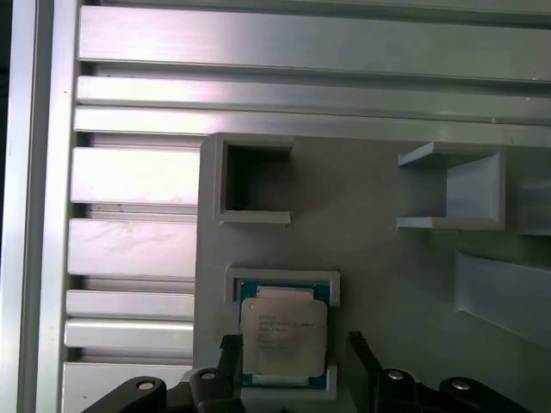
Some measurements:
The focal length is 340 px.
[request] Tell me how far into the scene the cpu seen at x=283, y=330 sits, measured from the camera. Use m. Return JSON.
[reply] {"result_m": 0.168}
[request] please estimate depth for the point at x=400, y=359
Use m. Return JSON.
[reply] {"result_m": 0.185}
[request] Find the distance between the point at x=425, y=165 and the camera. Use m. Return JSON.
[reply] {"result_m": 0.177}
[request] Guess how far the point at x=411, y=151 is from the lens. Use m. Return JSON.
[reply] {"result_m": 0.186}
[request] What's the distance from my viewpoint to the point at x=399, y=37? Use m. Return JSON.
[reply] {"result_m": 0.194}
[request] What's the length of the vector from the point at x=399, y=37 to the point at x=424, y=68? Use m. Return JSON.
[reply] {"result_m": 0.023}
[request] Along the viewing direction, how far away is the point at x=124, y=375? Use m. Return JSON.
[reply] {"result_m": 0.187}
